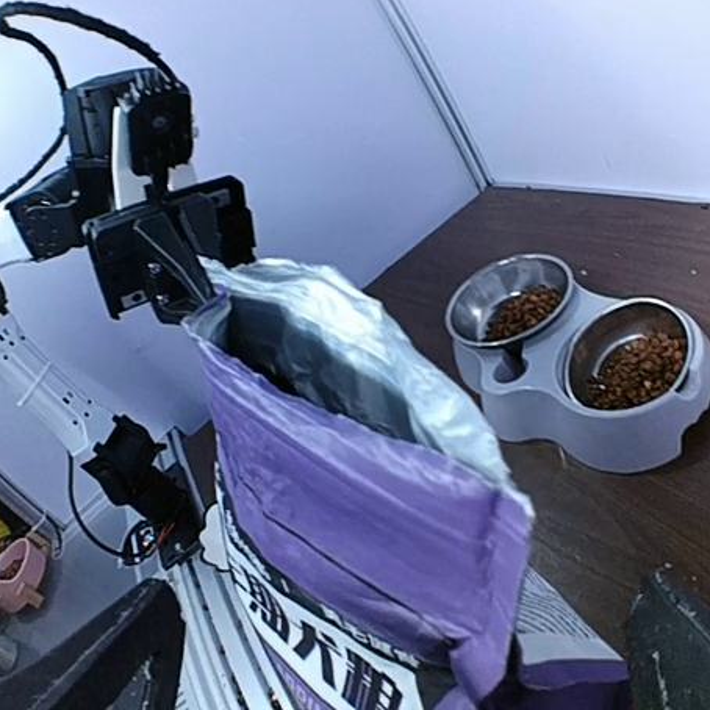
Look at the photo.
**gap between jaw tips and the grey double-bowl feeder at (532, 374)? [cm] A rough figure will do. Just the number.**
38

